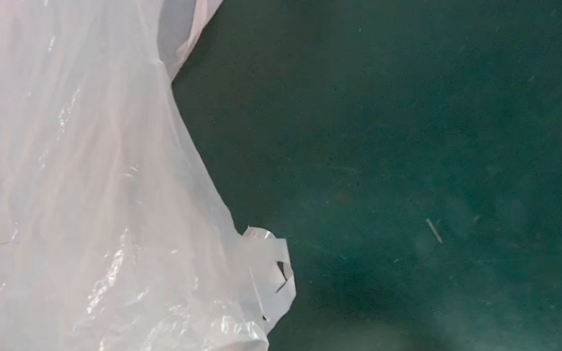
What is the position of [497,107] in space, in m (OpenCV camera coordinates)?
(0.108, -0.031, 0.186)

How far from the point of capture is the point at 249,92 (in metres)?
0.22

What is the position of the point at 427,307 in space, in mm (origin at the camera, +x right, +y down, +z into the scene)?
(79, 67, 188)

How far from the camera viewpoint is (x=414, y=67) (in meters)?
0.20

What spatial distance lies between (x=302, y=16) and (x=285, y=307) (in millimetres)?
161

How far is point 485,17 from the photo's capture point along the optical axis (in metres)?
0.19

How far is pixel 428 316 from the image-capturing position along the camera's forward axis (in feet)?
0.62

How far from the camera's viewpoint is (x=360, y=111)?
0.663ft

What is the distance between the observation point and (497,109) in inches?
7.34

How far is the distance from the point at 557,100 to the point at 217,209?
18.5 cm

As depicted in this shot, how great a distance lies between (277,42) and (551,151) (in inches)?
6.00

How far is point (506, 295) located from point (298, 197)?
11.7 centimetres

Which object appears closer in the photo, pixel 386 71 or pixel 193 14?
pixel 386 71

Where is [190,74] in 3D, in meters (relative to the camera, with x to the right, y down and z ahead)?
(-0.060, -0.060, 0.228)

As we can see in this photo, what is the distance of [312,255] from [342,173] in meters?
0.05

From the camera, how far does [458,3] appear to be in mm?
193

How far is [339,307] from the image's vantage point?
199 millimetres

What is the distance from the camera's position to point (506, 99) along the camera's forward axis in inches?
7.31

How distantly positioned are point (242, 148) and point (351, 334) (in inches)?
4.81

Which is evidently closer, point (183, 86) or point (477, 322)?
point (477, 322)

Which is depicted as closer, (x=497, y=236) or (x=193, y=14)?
(x=497, y=236)
